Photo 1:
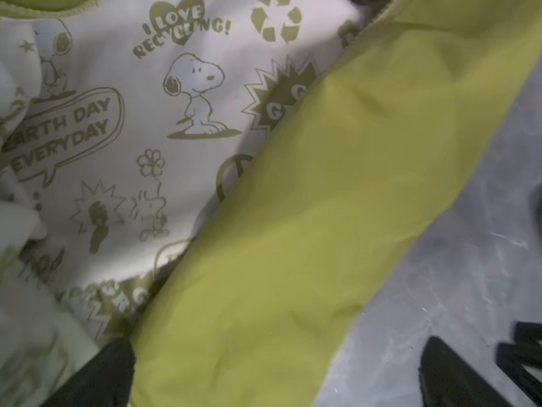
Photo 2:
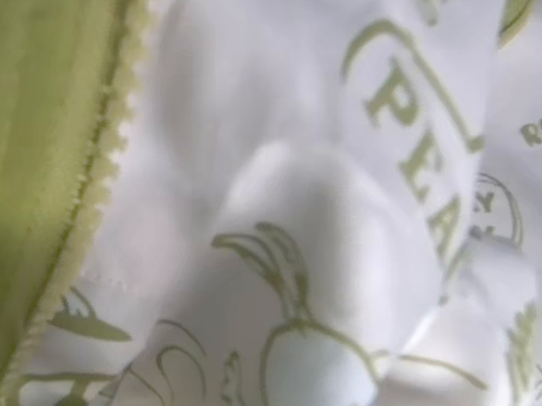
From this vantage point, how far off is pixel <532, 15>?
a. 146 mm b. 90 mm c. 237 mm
c.
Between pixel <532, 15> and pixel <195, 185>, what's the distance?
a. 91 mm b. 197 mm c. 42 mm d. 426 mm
b.
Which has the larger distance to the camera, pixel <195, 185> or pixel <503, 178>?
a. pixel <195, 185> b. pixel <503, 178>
b.
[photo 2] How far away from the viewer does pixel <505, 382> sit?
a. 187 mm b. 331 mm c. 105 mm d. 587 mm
c.
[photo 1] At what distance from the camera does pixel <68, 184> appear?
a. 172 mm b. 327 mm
a.
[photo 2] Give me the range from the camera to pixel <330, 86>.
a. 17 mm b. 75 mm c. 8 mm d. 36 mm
b.
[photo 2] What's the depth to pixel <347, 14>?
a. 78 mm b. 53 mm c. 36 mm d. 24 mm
a.
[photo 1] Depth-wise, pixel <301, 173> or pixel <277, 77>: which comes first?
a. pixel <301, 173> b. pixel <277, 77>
a.
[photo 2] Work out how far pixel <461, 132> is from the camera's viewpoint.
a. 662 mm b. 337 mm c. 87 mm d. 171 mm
c.
